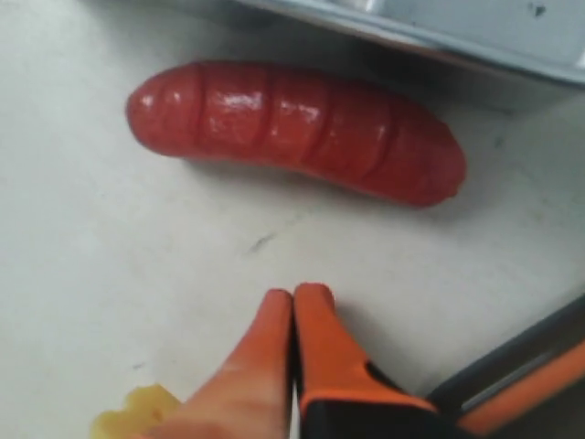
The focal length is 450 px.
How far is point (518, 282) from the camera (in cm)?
12.8
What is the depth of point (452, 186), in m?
0.12
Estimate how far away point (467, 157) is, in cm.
13.1
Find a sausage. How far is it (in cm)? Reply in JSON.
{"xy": [348, 133], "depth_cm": 11.1}
